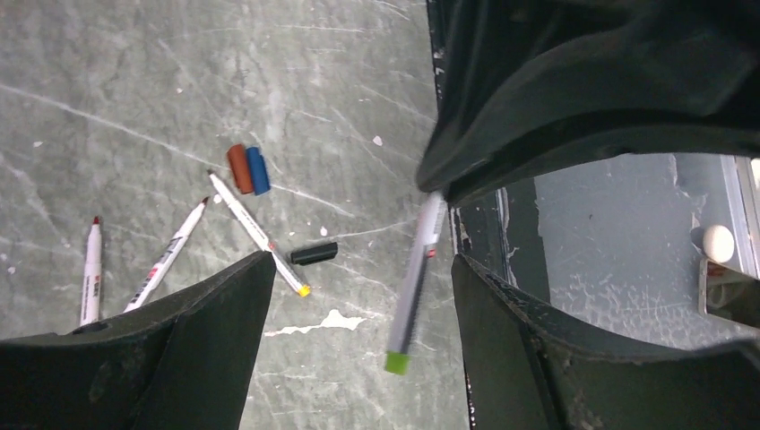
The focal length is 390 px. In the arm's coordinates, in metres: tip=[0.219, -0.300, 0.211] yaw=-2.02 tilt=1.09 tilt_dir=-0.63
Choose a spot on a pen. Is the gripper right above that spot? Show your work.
Pen: at (297, 284)
Going straight down, the gripper lands at: (295, 273)
Offset right in the picture: about 0.003 m
Offset up in the picture: about -0.010 m
Picture right, in the arm's axes = (cos(yaw), sin(yaw)) = (cos(-2.02), sin(-2.02)) = (-0.434, -0.901)
Picture up, in the arm's axes = (-sin(yaw), cos(yaw)) = (0.901, -0.434)
Move = offset right * picture right + offset up * picture up = 0.003 * (-0.434, -0.901) + (-0.010) * (0.901, -0.434) = (-0.010, 0.002) m
New position = tip + move = (0.219, -0.300) + (-0.010, 0.002) = (0.209, -0.298) m
Distance to move = sqrt((-0.010)^2 + 0.002^2) = 0.010 m
Lined up (within 0.02 m)? 0.010 < 0.02, so yes
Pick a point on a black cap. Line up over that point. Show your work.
Black cap: at (315, 254)
Going straight down, the gripper lands at: (295, 273)
Offset right in the picture: about 0.017 m
Offset up in the picture: about 0.016 m
Picture right, in the arm's axes = (cos(yaw), sin(yaw)) = (cos(-2.02), sin(-2.02)) = (-0.434, -0.901)
Picture up, in the arm's axes = (-sin(yaw), cos(yaw)) = (0.901, -0.434)
Move = offset right * picture right + offset up * picture up = 0.017 * (-0.434, -0.901) + 0.016 * (0.901, -0.434) = (0.007, -0.022) m
New position = tip + move = (0.219, -0.300) + (0.007, -0.022) = (0.226, -0.322) m
Distance to move = sqrt(0.007^2 + (-0.022)^2) = 0.023 m
Lined up already (within 0.02 m)? 0.023 >= 0.02, so no
